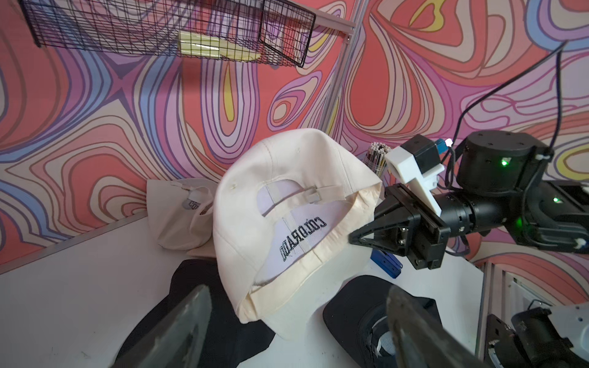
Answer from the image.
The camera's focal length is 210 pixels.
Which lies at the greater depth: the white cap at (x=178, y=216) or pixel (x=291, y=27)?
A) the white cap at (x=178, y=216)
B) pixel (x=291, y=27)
B)
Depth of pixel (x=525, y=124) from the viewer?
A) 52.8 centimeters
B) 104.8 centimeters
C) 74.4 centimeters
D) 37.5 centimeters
A)
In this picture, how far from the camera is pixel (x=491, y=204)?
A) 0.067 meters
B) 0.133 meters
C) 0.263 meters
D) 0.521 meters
C)
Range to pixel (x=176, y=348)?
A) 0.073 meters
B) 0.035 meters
A)
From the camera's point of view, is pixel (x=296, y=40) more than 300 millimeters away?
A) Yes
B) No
A)
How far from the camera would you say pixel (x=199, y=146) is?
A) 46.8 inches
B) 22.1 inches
B)
